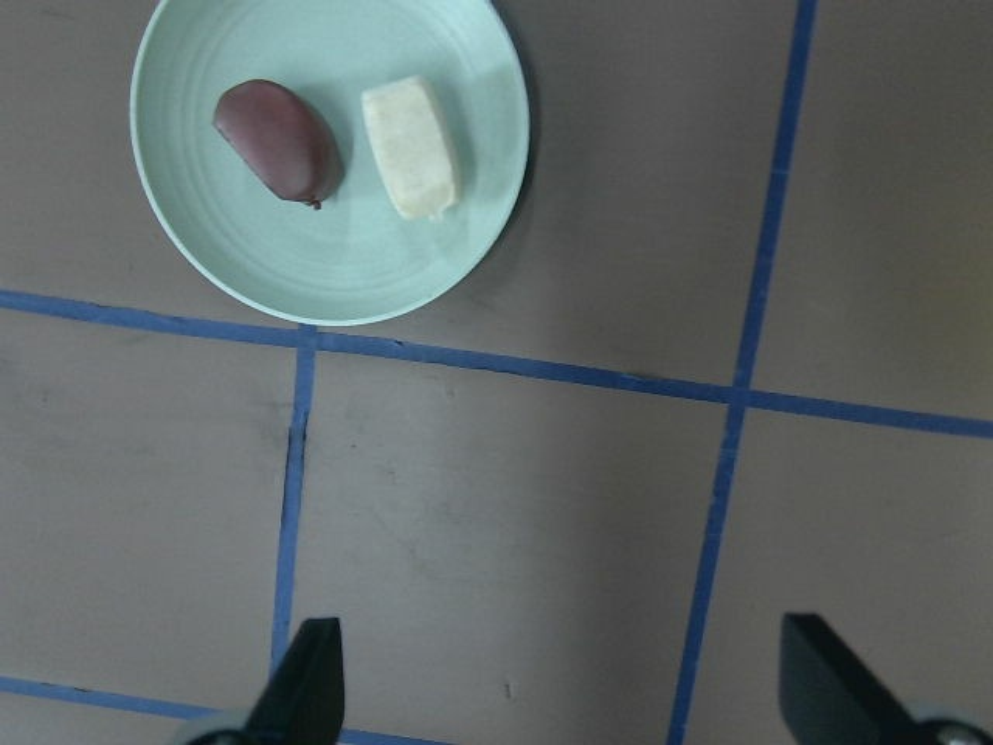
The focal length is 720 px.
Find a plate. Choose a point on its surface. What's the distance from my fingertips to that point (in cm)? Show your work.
Where the fingertips would meet: at (556, 632), depth ≈ 16.0 cm
Plate: at (346, 263), depth ≈ 38.9 cm
Forward = object depth − fingertip depth = 38.9 − 16.0 = 22.9 cm
Right of the fingertips ≈ -9.7 cm
Down from the fingertips ≈ -11.7 cm
Straight-line distance = √(forward² + right² + down²) = √(22.9² + (-9.7)² + (-11.7)²) = 27.5 cm
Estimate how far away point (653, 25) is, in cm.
36.8
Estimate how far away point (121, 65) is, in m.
0.380
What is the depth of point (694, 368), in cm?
39.5
